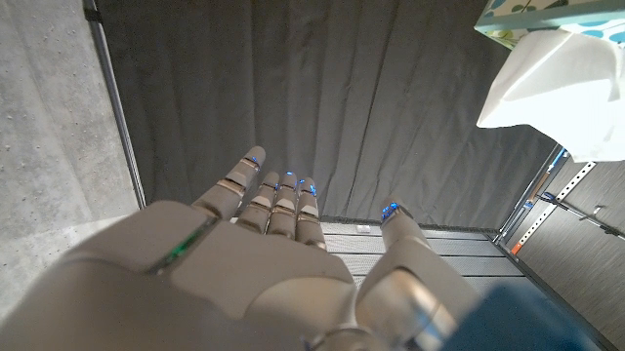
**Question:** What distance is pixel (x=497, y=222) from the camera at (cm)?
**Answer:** Depth: 103.3 cm.

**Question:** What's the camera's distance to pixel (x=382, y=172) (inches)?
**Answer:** Its depth is about 32.7 in.

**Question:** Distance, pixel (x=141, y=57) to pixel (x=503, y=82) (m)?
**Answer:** Close to 0.774 m.

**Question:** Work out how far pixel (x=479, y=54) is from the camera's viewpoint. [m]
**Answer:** The depth is 0.668 m.

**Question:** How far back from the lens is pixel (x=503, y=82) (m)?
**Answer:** Somewhere near 0.158 m.

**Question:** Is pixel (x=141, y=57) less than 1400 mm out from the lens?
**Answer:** Yes.

